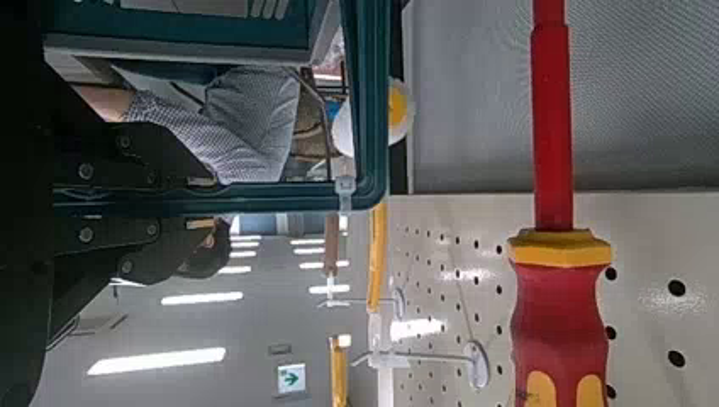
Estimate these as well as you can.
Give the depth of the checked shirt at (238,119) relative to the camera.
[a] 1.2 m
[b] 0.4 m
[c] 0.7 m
a
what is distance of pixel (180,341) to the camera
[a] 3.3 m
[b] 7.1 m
a
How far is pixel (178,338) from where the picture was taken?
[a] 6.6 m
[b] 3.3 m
b
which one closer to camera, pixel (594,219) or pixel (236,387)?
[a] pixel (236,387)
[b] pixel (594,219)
b
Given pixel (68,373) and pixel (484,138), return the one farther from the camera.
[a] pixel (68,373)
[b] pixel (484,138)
a
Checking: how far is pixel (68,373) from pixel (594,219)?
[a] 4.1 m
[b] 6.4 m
a
